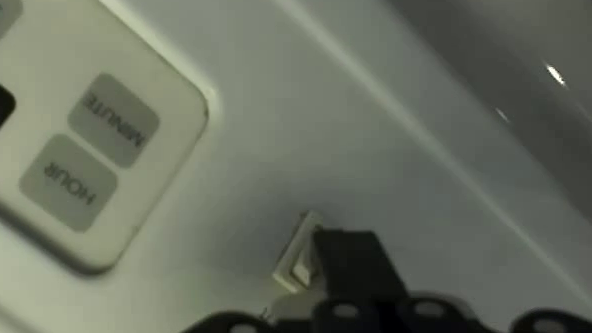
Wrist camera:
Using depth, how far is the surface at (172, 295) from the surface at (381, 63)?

9.0 cm

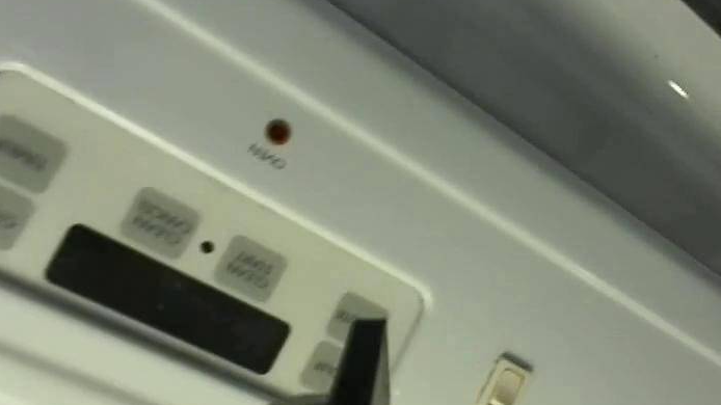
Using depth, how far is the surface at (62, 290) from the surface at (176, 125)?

5.7 cm

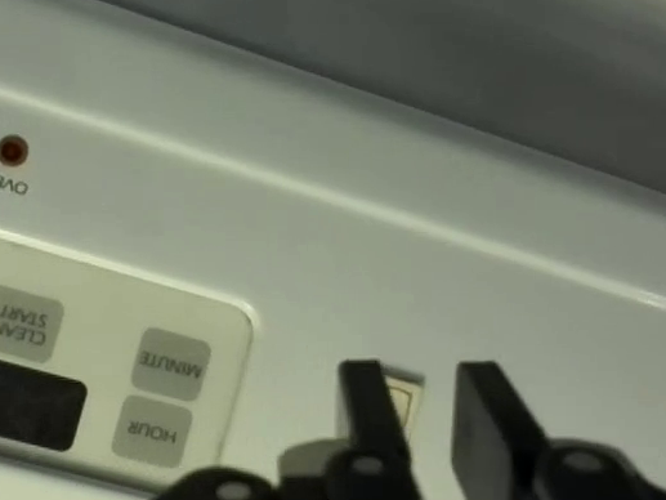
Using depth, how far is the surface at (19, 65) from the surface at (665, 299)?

19.2 cm

